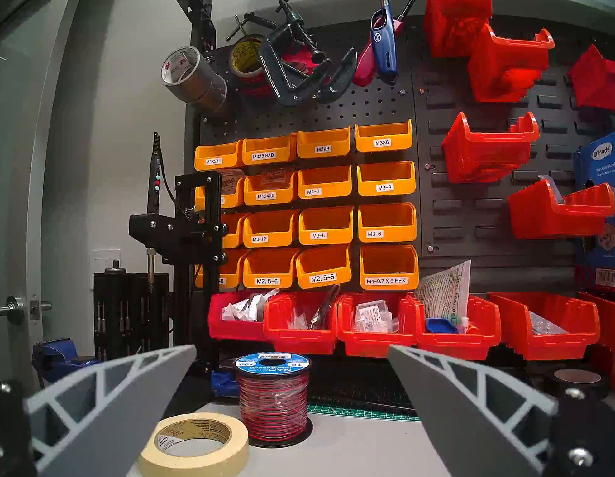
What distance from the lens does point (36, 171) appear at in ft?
2.520

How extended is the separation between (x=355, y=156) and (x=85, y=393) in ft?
1.762

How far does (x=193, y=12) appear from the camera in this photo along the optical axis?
693 mm

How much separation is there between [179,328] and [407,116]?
22.55 inches

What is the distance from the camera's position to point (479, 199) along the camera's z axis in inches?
21.22

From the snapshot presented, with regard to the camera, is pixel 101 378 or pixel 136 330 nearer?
pixel 101 378

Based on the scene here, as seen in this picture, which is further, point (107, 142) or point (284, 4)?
point (107, 142)

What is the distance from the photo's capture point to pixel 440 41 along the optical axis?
518 mm

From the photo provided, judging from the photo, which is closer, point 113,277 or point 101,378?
point 101,378

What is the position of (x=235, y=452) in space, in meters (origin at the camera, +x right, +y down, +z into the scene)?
(-0.067, 0.202, 0.256)

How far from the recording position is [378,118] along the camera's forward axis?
0.593 m

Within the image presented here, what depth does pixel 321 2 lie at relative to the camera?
2.513 ft

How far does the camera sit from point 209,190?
1.663ft

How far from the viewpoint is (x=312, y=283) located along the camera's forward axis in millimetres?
502

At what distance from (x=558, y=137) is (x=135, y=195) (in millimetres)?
1024

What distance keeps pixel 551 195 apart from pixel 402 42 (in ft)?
1.382

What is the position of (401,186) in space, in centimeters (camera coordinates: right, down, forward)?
(15.1, -8.4, 49.2)
